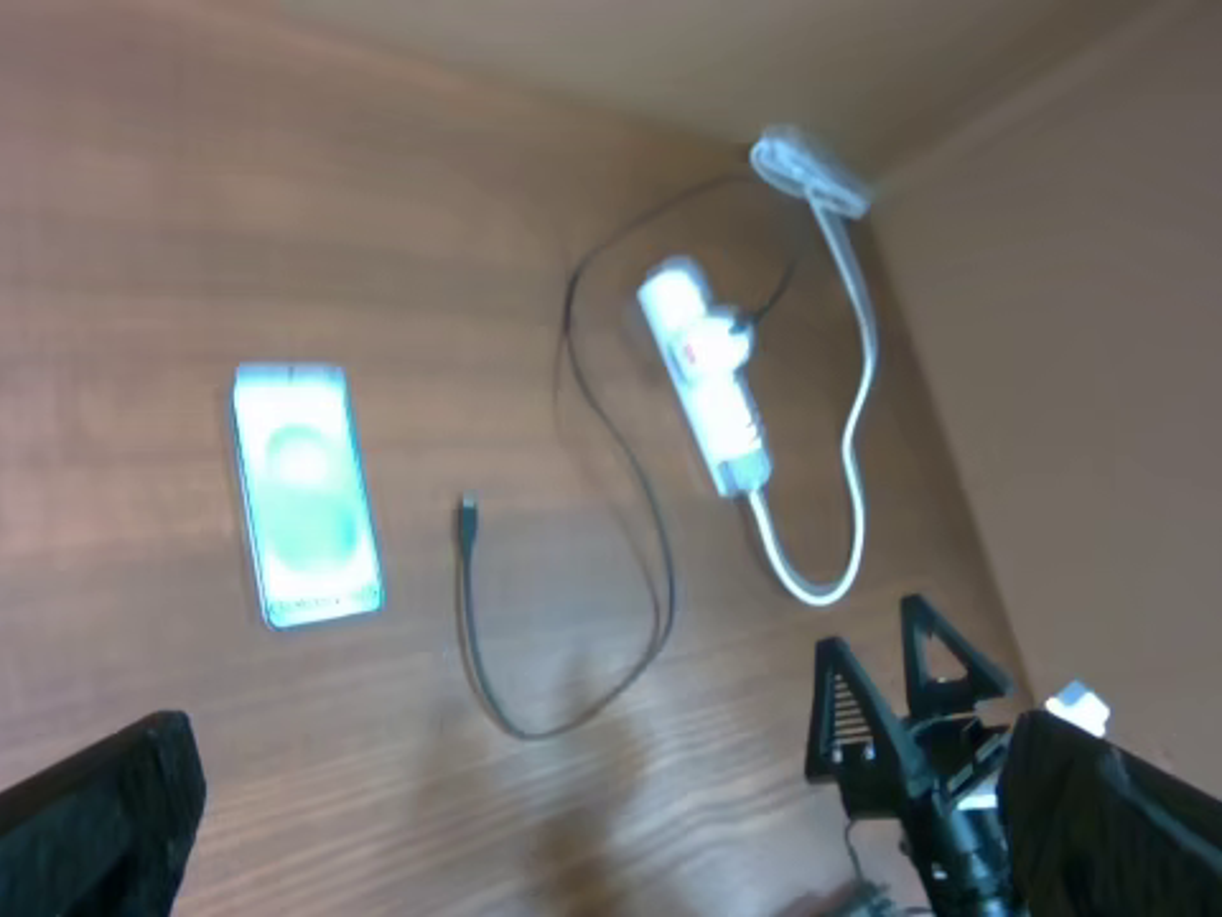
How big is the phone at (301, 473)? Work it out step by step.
Actual size ≈ 15.7 cm
Edge pixels: (282, 366), (327, 619)
Size in the image = √((327 - 282)² + (619 - 366)²) = 257 px
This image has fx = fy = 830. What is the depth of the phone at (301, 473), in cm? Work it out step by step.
Depth = focal length × actual size / size in the image = 830 × 15.7 / 257 = 50.7 cm
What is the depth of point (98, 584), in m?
0.41
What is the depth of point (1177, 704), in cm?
85.3
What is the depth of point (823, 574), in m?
0.78
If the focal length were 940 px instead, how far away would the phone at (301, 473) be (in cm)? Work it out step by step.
Depth = focal length × actual size / size in the image = 940 × 15.7 / 257 = 57.4 cm
